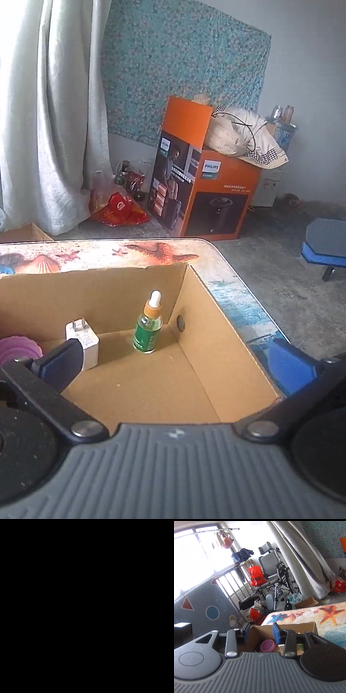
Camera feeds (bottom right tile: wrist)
Relative to the camera, is the point at (295, 624) nearer than the purple lid near (267, 645)? Return a boolean.
true
Could you estimate how far the point at (258, 564) is from the camera?
7 feet
Give the 3D distance separating the purple lid near (267, 645) and the point at (212, 569).
6 feet
From this vantage point, how far off is the point at (212, 569)?
5 feet
In this picture, how far from the camera is the point at (286, 576)?
5 feet
Depth to the point at (285, 577), please.
5 feet
Given the point at (331, 537) and the point at (317, 614), return the one farther from the camera.
the point at (331, 537)
